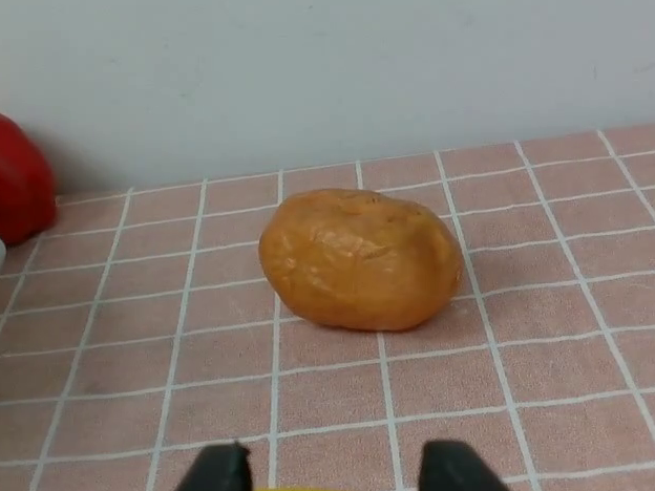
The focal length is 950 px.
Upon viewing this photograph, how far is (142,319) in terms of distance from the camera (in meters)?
0.452

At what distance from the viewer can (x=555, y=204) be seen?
0.472 m

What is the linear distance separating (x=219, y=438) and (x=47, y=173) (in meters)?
0.232

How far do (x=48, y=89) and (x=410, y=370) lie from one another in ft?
0.929

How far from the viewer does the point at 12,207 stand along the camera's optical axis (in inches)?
19.96

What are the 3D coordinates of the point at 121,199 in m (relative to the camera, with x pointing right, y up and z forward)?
(-0.123, 0.027, 0.566)

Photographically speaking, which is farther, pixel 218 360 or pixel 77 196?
pixel 77 196

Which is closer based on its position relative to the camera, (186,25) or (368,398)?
(368,398)

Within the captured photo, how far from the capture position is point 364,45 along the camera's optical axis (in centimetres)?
51.9

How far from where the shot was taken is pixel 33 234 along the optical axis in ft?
1.771

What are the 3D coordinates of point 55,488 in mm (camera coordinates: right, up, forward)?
(-104, -93, 361)

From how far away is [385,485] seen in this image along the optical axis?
0.332m

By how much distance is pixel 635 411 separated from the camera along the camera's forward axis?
0.339m

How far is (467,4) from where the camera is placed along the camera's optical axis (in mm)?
505

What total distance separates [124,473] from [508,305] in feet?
0.567

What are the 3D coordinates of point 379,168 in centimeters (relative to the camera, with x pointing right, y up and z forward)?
(2.9, 4.4, 54.3)

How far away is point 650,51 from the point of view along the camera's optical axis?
0.517 m

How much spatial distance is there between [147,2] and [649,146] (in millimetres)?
275

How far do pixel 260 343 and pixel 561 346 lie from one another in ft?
0.419

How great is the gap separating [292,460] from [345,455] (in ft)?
0.067
